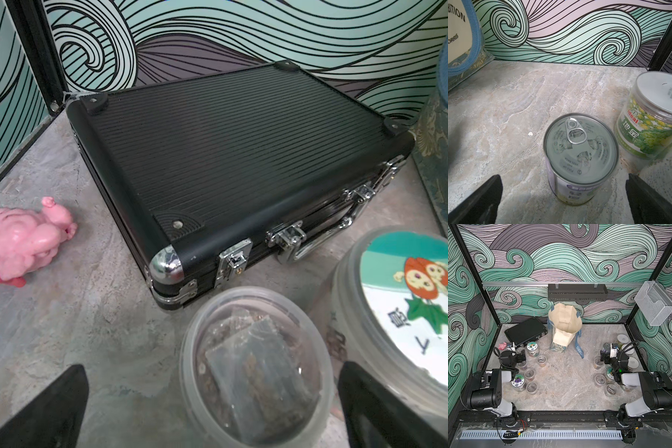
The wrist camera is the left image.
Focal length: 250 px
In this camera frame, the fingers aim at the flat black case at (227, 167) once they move up.
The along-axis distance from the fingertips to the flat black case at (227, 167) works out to 12.8 centimetres.
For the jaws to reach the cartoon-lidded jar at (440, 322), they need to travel 9.4 centimetres right, 0.9 centimetres up and 1.4 centimetres forward.
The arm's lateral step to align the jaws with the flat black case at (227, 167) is 1.2 centimetres right.
